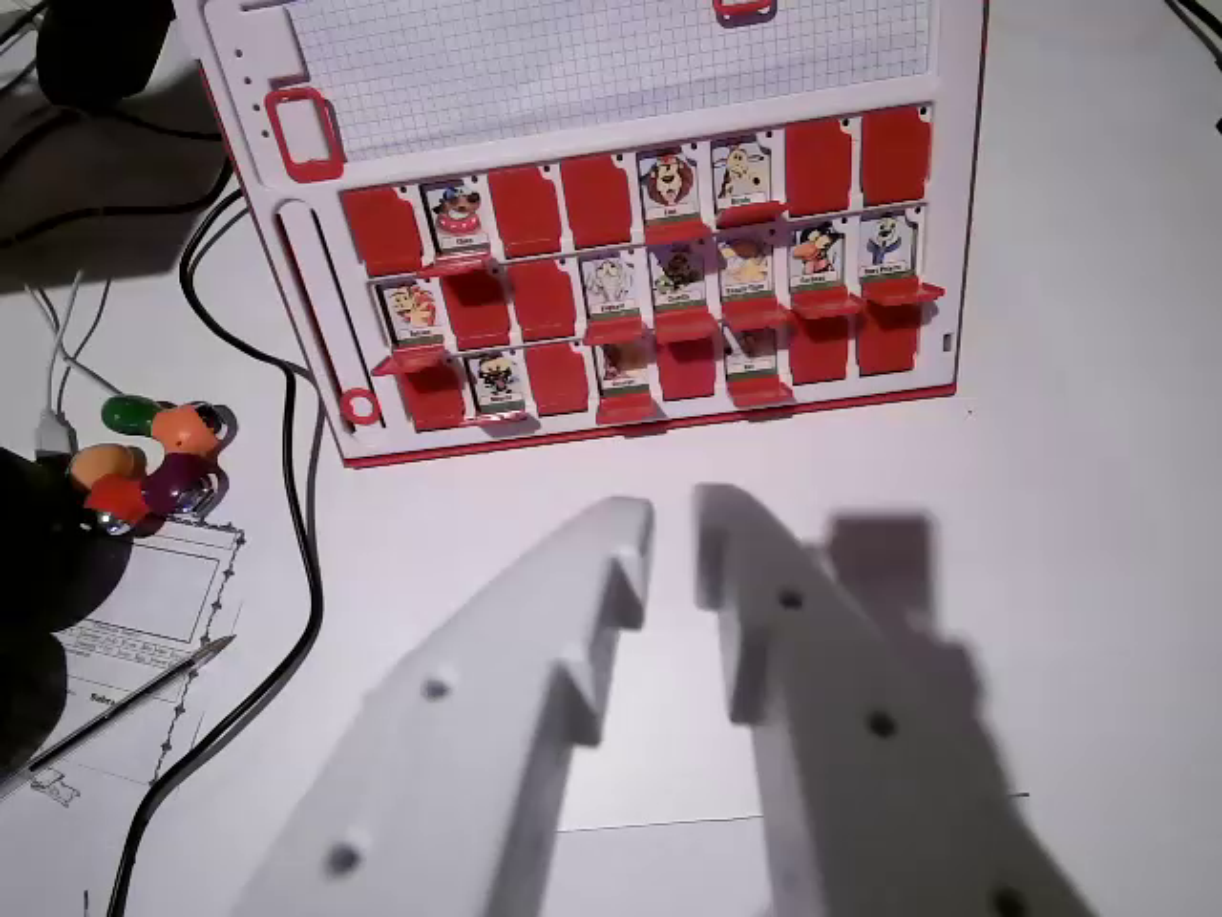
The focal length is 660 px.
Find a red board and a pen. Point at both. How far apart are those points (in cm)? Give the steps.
Red board: at (524, 195), depth ≈ 28.0 cm
Pen: at (20, 774), depth ≈ 30.9 cm
Gap across the image ≈ 36.1 cm
Depth gap = 30.9 - 28.0 = 2.9 cm
Distance = √(gap across the image² + depth gap²) = √(36.1² + 2.9²) = 36.2 cm
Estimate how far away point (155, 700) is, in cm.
31.6
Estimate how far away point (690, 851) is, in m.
0.27
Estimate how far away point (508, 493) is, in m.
0.33
